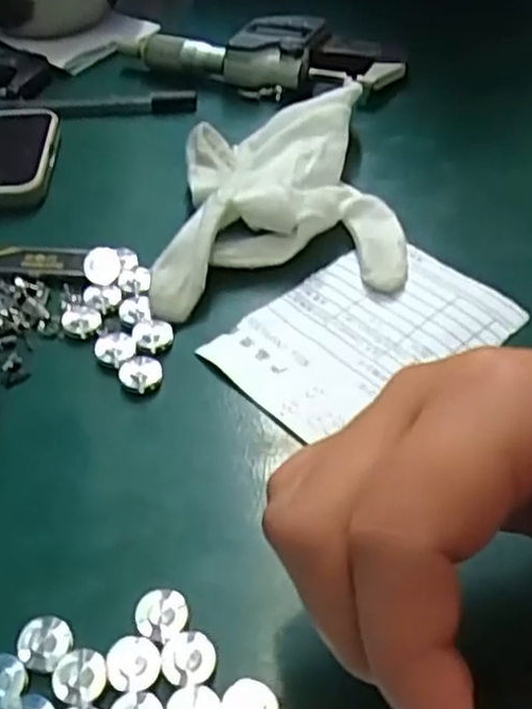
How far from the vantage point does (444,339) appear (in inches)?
11.26

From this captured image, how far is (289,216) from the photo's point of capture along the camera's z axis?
310 millimetres

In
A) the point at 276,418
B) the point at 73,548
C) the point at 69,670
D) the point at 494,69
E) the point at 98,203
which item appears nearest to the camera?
the point at 69,670

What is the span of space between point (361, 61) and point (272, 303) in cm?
18.5

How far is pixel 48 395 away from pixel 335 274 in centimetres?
12.6

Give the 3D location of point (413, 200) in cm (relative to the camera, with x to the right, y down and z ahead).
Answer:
(6.5, -6.8, 34.9)

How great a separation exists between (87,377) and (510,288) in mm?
167

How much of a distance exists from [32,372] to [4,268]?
60 millimetres

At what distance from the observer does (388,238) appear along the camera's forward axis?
1.046 feet

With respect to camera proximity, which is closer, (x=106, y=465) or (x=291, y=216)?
(x=106, y=465)

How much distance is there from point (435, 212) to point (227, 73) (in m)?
0.158

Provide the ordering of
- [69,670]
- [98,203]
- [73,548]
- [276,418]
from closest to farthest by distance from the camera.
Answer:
[69,670]
[73,548]
[276,418]
[98,203]

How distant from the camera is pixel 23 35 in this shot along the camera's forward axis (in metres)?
0.473

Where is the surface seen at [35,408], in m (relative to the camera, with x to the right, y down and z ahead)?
(-0.086, 0.020, 0.274)

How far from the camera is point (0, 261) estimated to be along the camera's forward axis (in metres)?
0.324

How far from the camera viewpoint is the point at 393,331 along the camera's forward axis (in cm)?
29.0

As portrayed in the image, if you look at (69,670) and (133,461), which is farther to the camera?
(133,461)

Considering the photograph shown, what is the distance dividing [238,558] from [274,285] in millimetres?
126

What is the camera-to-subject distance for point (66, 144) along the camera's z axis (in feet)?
1.320

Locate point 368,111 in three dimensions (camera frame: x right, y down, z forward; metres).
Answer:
(0.051, -0.123, 0.397)

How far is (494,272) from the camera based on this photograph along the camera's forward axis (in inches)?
12.33

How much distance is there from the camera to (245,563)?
22.4 cm

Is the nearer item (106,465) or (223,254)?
(106,465)
